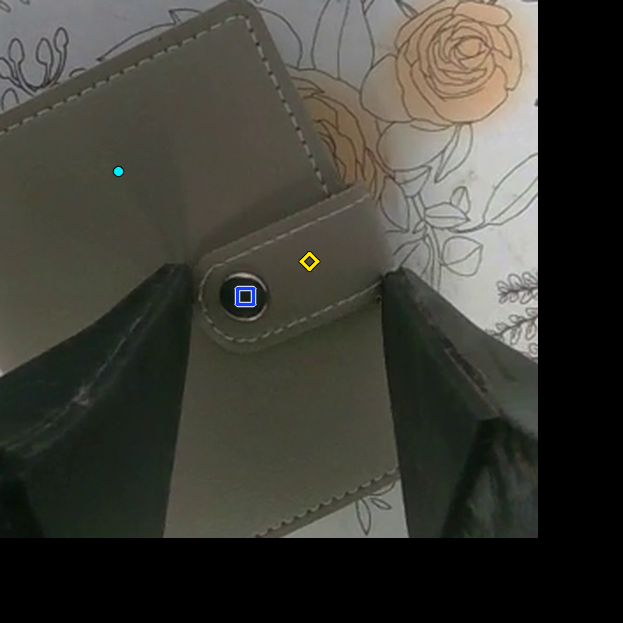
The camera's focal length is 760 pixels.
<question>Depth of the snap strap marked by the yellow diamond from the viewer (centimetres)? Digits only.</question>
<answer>14.7</answer>
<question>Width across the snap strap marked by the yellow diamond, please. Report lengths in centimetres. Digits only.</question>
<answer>2.3</answer>
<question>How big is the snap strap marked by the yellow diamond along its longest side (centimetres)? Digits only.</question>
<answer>3.9</answer>
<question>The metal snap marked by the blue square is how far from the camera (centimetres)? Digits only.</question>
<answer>14.7</answer>
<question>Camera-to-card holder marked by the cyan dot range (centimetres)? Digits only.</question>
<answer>14.4</answer>
